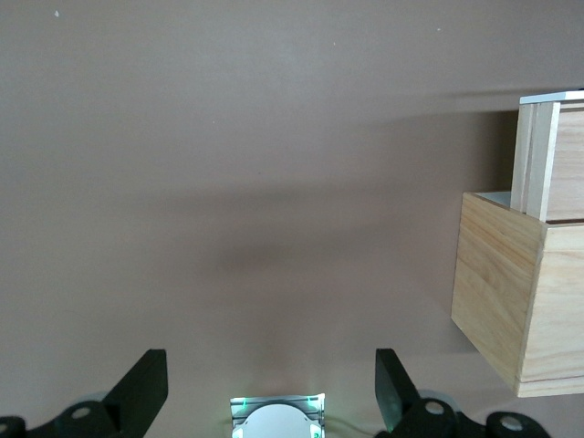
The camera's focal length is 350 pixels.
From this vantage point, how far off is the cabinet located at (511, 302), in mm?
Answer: I'd estimate 505 mm.
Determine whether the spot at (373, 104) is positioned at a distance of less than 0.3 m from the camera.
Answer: No.
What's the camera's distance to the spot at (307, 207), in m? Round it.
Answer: Roughly 0.62 m.
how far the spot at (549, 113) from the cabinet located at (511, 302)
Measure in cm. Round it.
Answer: approx 26 cm
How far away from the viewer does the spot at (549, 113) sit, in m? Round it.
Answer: It's roughly 0.43 m from the lens.
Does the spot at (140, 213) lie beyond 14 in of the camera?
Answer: Yes.
